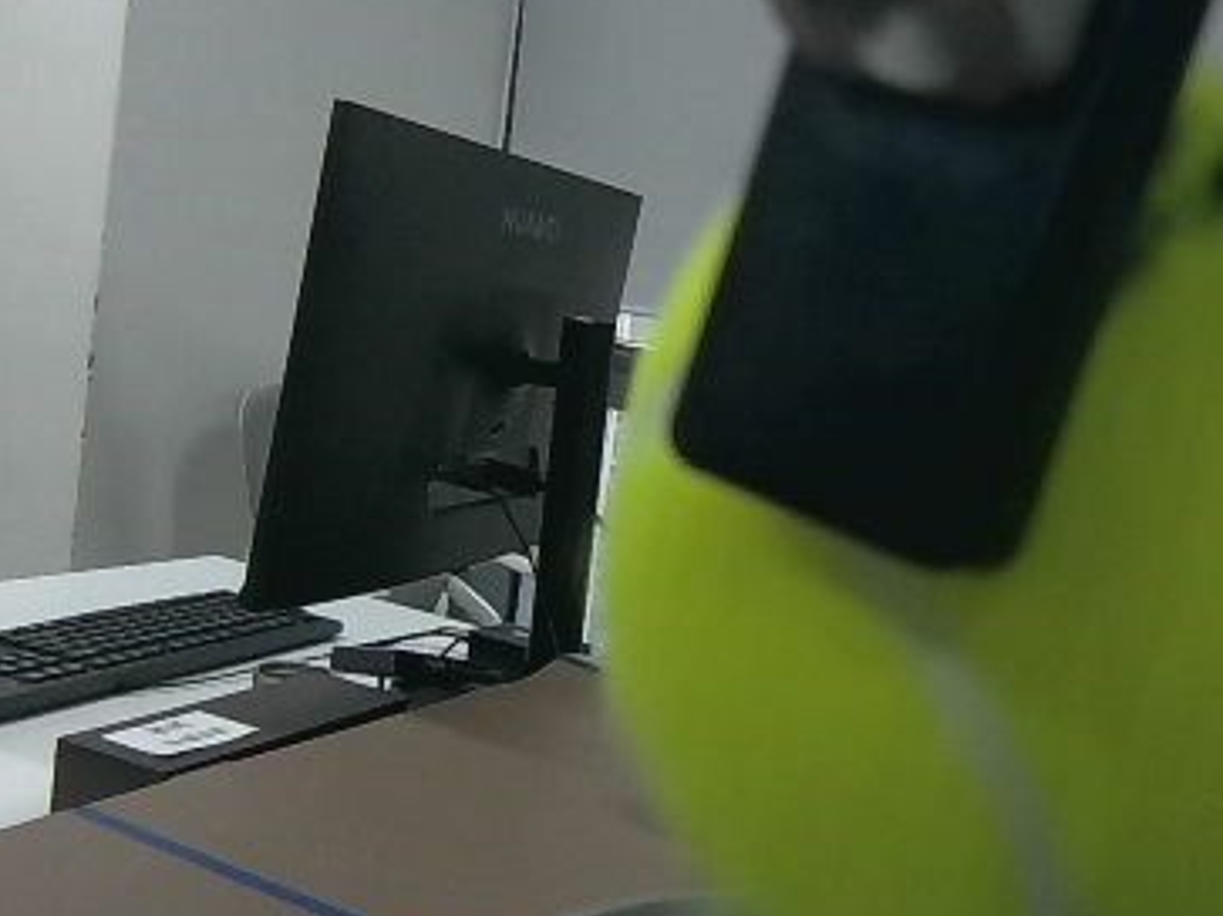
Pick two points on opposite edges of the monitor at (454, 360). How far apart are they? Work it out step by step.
Actual size ≈ 31.4 cm
Edge pixels: (416, 581), (492, 150)
Size in the image = √((492 − 416)² + (581 − 150)²) = 438 px
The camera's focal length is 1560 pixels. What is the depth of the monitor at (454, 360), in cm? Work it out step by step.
Depth = focal length × actual size ÷ size in the image = 1560 × 31.4 ÷ 438 = 111.8 cm
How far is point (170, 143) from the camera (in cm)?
223.2
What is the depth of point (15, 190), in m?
2.188
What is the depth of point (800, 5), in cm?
8.6
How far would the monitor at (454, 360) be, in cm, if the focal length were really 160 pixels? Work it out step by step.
Depth = focal length × actual size ÷ size in the image = 160 × 31.4 ÷ 438 = 11.5 cm
